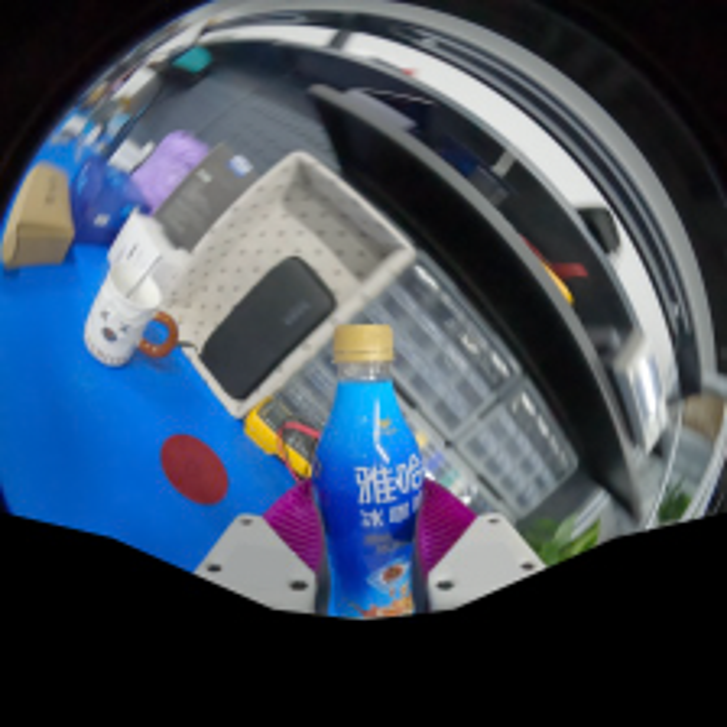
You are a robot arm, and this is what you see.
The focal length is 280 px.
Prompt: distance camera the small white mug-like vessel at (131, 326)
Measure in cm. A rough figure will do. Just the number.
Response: 21

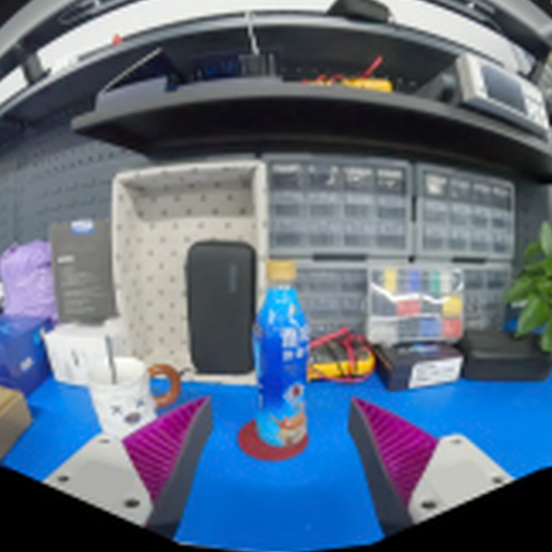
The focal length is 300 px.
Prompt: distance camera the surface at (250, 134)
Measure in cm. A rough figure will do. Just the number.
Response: 58

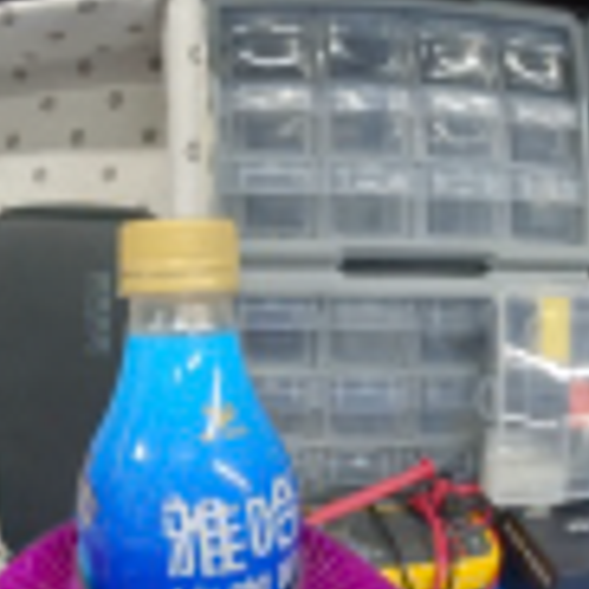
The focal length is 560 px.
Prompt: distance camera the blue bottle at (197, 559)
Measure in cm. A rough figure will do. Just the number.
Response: 10

